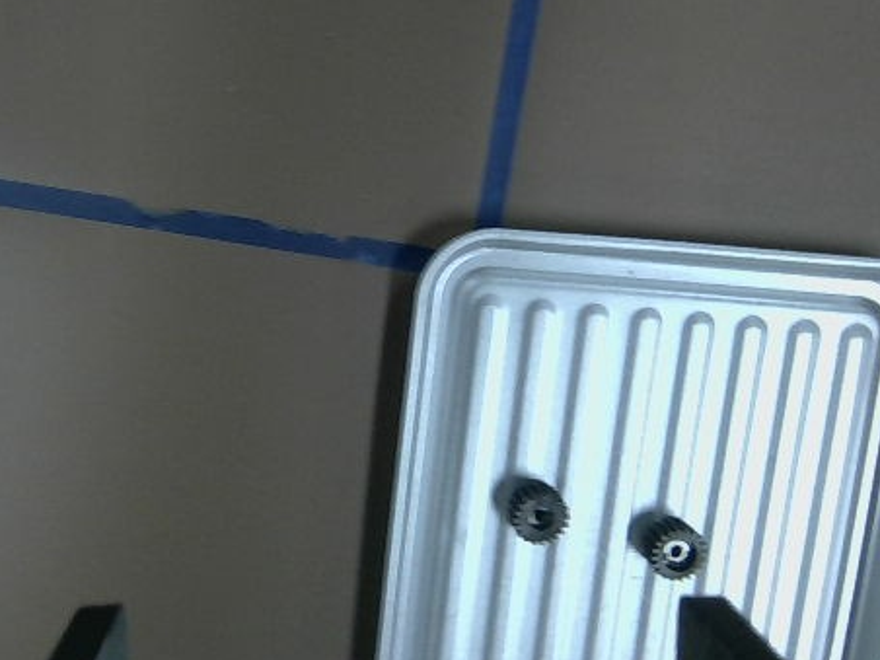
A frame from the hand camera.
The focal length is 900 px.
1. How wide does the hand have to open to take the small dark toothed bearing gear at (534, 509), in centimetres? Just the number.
2
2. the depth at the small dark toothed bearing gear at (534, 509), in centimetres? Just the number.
34
